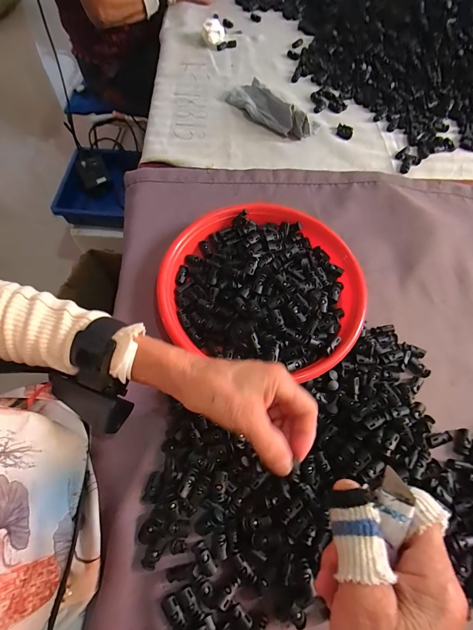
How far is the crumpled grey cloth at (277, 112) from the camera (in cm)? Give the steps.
Endpoints: (236, 87), (308, 136)
Physical size ≈ 15.7 cm
Size in pixels = sqrt((308 - 236)^2 + (136 - 87)^2) = 87 px
Focal length ≈ 310 px
Distance from the camera = focal length * physical size / size in pixels = 310 * 15.7 / 87 = 55.9 cm
